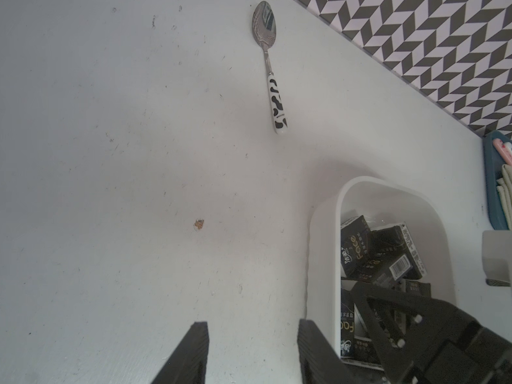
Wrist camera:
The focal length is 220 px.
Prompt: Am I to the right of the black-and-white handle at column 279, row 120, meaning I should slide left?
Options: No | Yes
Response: No

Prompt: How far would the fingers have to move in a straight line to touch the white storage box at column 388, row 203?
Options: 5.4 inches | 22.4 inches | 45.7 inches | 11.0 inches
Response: 11.0 inches

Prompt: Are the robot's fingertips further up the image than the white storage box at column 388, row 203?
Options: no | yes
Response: no

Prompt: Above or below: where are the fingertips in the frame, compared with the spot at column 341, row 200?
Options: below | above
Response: below

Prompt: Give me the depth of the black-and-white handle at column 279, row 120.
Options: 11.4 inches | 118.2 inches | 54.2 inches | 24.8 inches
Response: 11.4 inches

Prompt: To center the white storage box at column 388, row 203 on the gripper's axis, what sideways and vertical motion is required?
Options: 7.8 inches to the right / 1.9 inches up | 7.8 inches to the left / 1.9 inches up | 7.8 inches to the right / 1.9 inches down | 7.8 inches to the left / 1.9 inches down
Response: 7.8 inches to the right / 1.9 inches down

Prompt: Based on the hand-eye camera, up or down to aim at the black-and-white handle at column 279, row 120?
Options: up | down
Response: up

